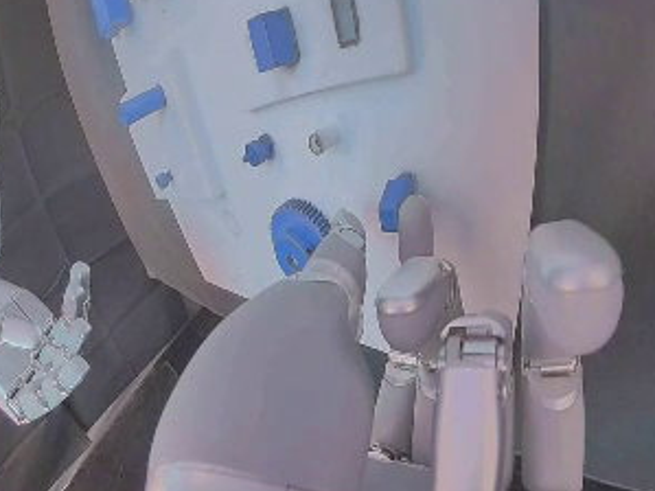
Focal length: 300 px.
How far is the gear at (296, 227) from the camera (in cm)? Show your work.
Physical span ~ 4.7 cm
Edges: (276, 258), (312, 205)
Span in the image = sqrt((312 - 276)**2 + (258 - 205)**2) = 64 px
Depth = focal length * physical span / span in the image = 300 * 4.7 / 64 = 22.0 cm
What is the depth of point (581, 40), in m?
0.08
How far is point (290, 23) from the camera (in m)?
0.12
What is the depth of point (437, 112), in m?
0.12
